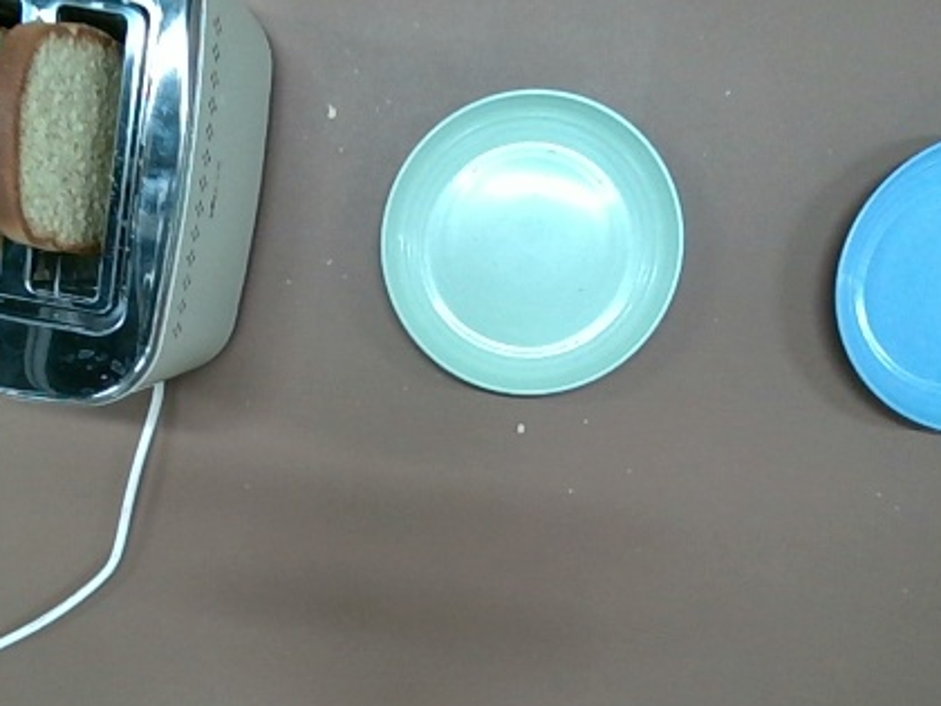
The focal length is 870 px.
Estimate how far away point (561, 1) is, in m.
0.566
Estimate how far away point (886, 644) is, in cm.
62.9
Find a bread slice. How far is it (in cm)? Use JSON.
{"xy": [52, 95], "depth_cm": 39.2}
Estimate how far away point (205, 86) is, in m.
0.432
